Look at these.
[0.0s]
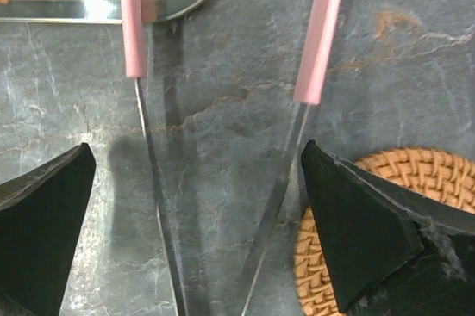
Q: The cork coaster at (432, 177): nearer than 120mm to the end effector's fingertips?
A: yes
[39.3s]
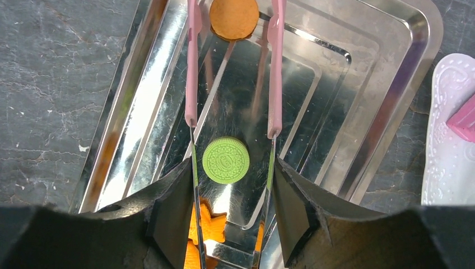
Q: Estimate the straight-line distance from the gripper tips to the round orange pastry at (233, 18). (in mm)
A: about 135mm
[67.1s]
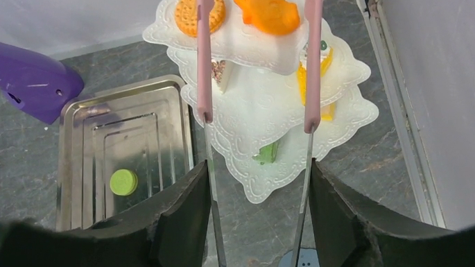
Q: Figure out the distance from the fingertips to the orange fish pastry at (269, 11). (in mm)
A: about 161mm
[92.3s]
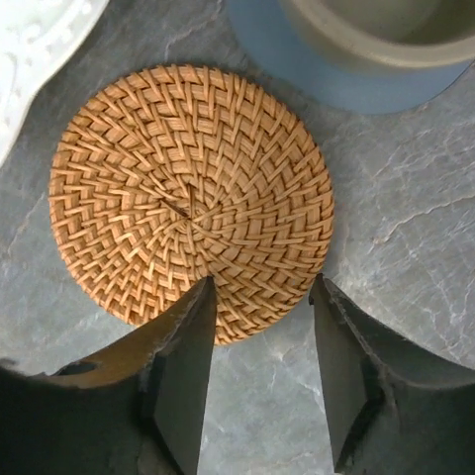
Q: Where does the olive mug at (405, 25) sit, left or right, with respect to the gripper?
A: right
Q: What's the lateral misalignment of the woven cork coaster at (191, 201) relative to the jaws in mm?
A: 25mm left
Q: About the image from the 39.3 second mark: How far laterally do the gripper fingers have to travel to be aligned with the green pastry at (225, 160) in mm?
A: 8mm left
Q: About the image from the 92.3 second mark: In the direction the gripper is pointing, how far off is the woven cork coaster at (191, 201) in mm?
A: about 20mm
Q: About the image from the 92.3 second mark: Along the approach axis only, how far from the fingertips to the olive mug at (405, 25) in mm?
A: about 58mm
